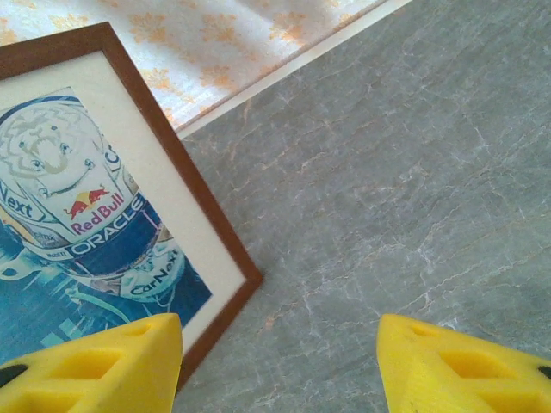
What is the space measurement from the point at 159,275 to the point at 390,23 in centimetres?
40.4

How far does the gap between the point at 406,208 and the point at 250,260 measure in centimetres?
19.9

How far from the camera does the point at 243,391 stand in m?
0.428

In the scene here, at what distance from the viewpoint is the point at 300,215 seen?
435 millimetres

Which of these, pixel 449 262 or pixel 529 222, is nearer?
pixel 529 222

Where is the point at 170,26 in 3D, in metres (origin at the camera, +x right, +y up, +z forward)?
(-0.146, 0.238, 0.448)

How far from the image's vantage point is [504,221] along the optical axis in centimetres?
30.4

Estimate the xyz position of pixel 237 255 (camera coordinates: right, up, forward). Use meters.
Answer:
(-0.052, -0.064, 0.419)

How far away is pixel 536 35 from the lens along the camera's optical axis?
32.1 centimetres

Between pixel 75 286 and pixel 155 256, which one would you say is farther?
pixel 155 256

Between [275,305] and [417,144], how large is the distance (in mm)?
257

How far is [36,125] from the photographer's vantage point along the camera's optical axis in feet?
0.908

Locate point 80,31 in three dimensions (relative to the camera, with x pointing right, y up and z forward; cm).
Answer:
(-18.3, 15.9, 30.7)

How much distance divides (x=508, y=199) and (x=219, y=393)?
1.367ft

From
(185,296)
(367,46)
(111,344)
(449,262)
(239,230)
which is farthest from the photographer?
(239,230)

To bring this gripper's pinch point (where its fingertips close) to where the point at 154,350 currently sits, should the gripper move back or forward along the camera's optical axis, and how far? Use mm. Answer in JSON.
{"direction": "back", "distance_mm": 19}

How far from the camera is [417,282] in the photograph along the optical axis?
0.336 metres

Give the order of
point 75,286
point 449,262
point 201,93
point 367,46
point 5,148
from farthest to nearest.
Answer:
point 201,93, point 367,46, point 449,262, point 75,286, point 5,148

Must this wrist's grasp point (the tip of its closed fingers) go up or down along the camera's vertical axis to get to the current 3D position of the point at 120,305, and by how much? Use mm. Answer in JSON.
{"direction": "down", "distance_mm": 61}

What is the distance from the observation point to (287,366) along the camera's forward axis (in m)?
0.399

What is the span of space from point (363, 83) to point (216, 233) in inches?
10.25

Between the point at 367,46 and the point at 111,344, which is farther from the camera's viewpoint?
the point at 367,46

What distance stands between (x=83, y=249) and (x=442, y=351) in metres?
0.306

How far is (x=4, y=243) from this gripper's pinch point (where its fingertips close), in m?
0.266

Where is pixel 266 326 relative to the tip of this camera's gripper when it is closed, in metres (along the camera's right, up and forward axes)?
(-0.016, -0.122, 0.335)

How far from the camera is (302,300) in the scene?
40.6 cm

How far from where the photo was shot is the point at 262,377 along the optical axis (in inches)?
16.39
